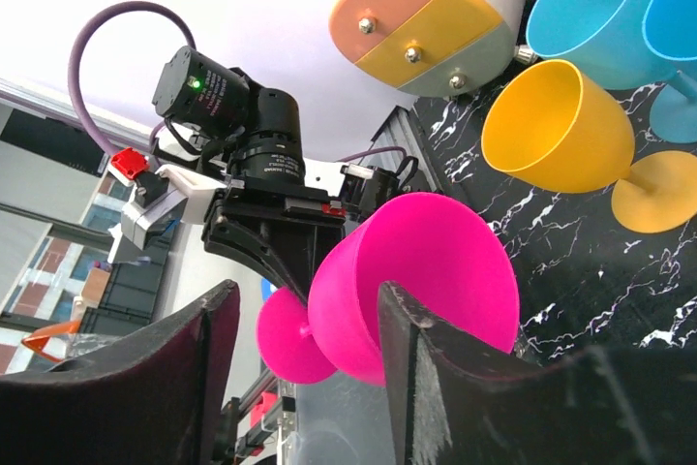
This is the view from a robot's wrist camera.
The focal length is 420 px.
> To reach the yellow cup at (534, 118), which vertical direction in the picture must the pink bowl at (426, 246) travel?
up
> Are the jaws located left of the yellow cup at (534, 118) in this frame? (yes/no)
yes
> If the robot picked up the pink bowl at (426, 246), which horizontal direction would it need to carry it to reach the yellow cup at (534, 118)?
right
